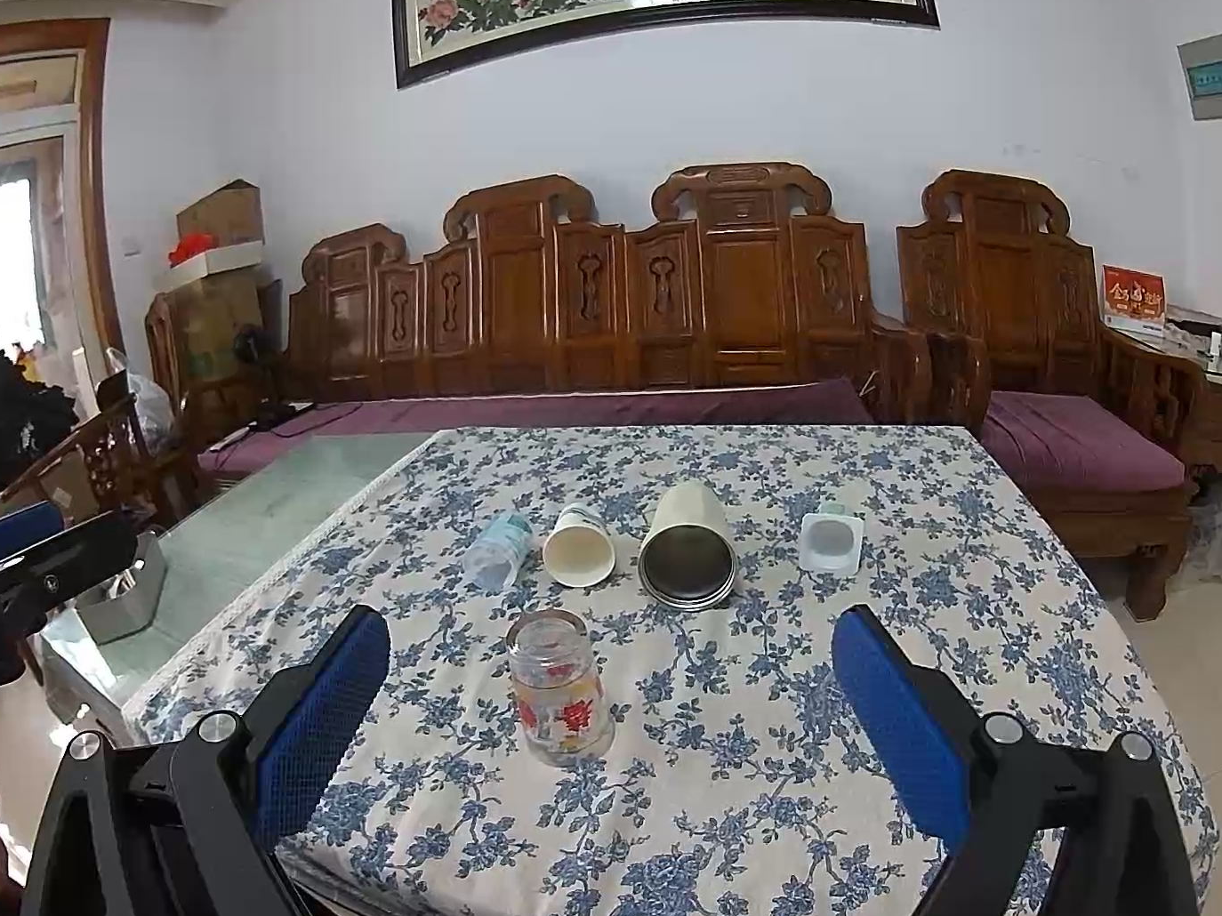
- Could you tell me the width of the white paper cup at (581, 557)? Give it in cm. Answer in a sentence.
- To fit around the white paper cup at (581, 557), the fingers should spread 7.2 centimeters.
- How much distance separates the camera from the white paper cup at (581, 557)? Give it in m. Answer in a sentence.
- The z-distance from the camera to the white paper cup at (581, 557) is 0.552 meters.
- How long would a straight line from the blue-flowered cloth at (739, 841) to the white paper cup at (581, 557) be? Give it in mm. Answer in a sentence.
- Measured point to point, the blue-flowered cloth at (739, 841) and the white paper cup at (581, 557) are 329 millimeters apart.
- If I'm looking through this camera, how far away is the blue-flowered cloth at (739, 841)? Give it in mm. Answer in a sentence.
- The blue-flowered cloth at (739, 841) appears at a camera distance of 276 millimeters.
